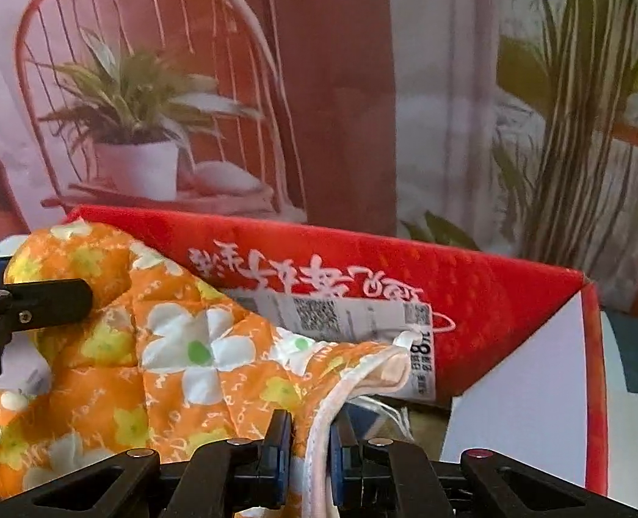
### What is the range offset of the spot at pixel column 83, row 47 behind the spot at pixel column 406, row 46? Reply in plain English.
3.5 inches, approximately.

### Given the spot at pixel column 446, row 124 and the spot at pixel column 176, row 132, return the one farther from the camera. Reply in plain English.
Farther: the spot at pixel column 176, row 132

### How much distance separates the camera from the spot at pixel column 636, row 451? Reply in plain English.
8.9 inches.

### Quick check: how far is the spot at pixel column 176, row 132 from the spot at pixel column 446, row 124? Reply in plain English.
About 11.9 inches, straight-line.

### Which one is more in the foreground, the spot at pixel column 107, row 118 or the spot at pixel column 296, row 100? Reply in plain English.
It's the spot at pixel column 296, row 100.

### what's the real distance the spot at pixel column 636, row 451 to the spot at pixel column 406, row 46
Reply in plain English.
About 14.5 inches apart.

